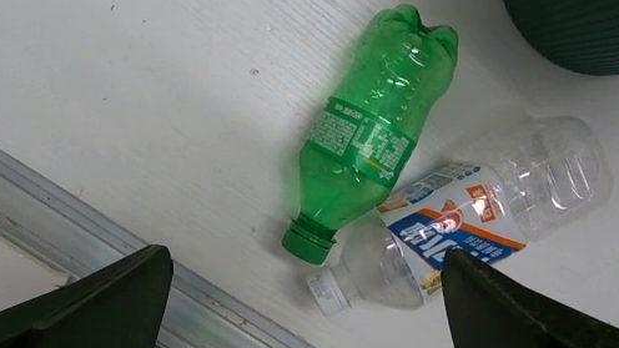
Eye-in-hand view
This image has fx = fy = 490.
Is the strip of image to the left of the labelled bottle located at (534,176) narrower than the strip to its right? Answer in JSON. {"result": "no"}
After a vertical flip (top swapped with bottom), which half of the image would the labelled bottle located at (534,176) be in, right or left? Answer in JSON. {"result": "right"}
